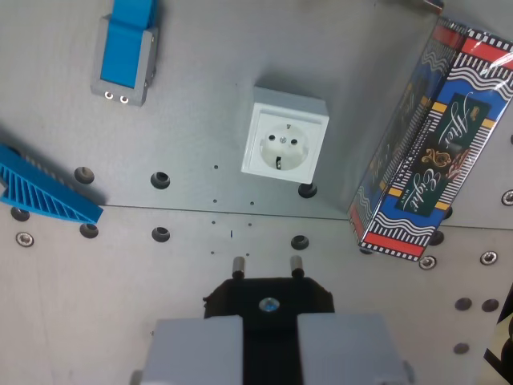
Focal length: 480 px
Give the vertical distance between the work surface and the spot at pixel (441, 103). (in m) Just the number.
0.059
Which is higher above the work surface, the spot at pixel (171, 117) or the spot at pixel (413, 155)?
spot at pixel (413, 155)
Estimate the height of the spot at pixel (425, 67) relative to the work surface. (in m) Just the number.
0.023
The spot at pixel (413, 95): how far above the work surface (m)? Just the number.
0.026
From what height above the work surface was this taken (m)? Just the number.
0.416
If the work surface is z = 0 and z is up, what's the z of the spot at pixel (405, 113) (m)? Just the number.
0.028
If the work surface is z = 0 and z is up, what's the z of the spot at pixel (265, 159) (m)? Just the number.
0.046
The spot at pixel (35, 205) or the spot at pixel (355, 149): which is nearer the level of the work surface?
spot at pixel (355, 149)
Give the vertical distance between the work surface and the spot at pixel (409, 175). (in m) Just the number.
0.060
